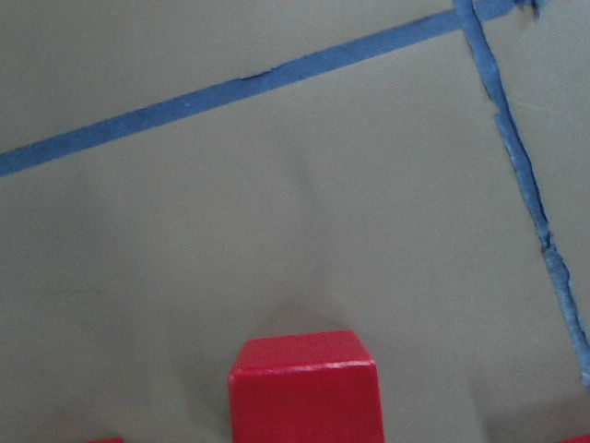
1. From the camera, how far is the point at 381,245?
It's 194 mm away.
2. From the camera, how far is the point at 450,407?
It's 192 mm away.
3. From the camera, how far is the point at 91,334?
It's 192 mm away.
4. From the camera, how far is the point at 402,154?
It's 196 mm away.
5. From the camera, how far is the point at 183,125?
It's 196 mm away.
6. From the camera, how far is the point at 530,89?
It's 198 mm away.
